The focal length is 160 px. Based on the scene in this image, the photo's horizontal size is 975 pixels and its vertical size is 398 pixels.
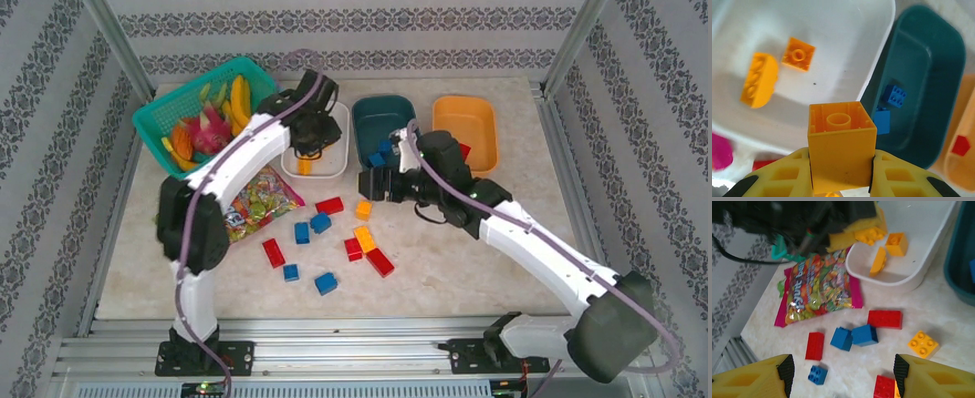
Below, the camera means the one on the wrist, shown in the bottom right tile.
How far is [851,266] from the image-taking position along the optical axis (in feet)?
1.157

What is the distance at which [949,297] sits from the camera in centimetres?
27.5

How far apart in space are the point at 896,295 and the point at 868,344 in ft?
0.374

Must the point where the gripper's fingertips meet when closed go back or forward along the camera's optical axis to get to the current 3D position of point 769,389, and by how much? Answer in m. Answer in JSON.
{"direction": "back", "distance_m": 0.028}

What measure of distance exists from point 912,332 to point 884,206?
0.942 ft

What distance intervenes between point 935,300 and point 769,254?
2.105ft

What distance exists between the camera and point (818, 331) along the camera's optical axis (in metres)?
0.410

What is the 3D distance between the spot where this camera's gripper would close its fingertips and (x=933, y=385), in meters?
0.048

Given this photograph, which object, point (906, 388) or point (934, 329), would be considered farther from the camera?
point (934, 329)

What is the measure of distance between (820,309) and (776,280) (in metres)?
0.323

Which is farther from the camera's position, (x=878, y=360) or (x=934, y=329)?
(x=878, y=360)

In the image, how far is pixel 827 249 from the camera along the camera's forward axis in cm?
19.4

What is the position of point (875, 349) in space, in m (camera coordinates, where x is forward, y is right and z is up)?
(0.314, 0.062, -0.093)

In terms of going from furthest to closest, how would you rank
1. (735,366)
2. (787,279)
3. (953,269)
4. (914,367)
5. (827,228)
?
(735,366) > (787,279) > (953,269) > (827,228) > (914,367)

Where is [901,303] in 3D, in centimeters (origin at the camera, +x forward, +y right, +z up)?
(31.8, 11.4, -0.5)

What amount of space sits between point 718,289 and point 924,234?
2.224ft

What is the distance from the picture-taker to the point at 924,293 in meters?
0.301

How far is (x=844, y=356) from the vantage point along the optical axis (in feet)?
1.126

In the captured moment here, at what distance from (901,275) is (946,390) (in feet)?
1.008

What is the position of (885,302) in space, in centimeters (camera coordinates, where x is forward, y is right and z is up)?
(33.8, 8.8, -0.2)

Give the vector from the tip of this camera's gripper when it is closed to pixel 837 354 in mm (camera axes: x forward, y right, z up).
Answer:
(262, -15, -82)

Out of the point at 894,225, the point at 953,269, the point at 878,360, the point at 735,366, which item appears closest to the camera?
the point at 953,269

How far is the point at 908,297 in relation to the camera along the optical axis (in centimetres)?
31.5

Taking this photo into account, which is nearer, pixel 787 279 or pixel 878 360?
pixel 878 360

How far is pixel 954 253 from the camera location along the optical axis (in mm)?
245

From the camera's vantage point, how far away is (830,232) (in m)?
0.154

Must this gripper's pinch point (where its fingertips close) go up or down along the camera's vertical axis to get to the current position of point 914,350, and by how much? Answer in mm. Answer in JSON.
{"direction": "down", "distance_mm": 39}
